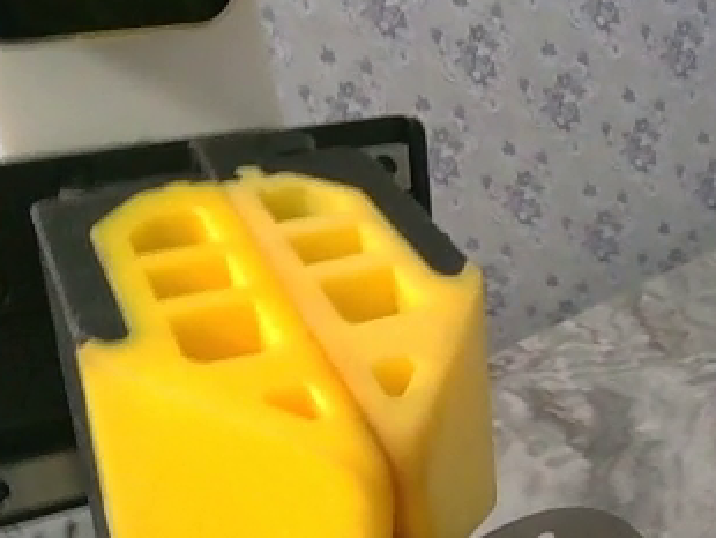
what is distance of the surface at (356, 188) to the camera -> Approximately 13.4 cm.
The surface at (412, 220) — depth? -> The surface at (412, 220) sits about 12.6 cm away.
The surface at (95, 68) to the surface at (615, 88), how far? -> About 69.6 cm.
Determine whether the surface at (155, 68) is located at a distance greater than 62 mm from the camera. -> yes
